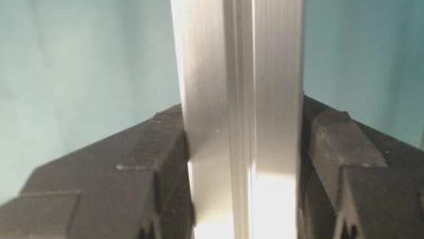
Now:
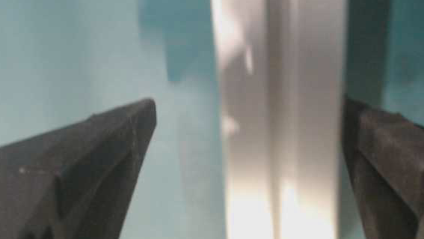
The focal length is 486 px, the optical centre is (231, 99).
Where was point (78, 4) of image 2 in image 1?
out of view
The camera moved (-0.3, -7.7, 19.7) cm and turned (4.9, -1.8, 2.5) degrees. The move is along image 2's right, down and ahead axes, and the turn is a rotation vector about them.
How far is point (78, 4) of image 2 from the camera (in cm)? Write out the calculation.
Same point in image 1: out of view, so can't triangulate
Estimated depth ≈ 17.0 cm
